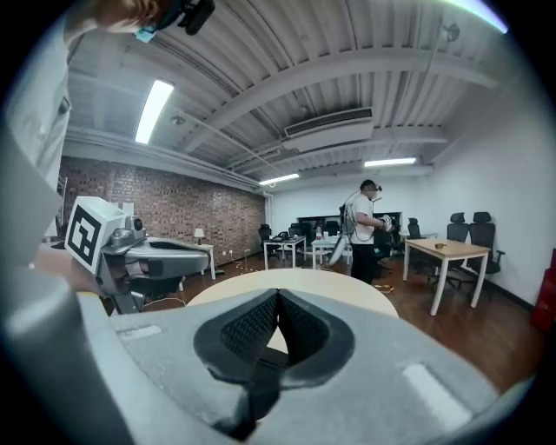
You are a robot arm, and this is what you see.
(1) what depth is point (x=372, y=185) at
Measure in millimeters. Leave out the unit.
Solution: 1450
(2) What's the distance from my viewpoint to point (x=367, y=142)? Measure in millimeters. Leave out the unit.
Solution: 2106
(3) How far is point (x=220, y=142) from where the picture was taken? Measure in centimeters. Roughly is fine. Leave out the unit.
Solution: 231
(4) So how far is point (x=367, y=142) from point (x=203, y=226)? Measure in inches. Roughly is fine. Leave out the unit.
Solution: 163
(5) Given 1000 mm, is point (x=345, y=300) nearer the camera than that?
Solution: Yep.
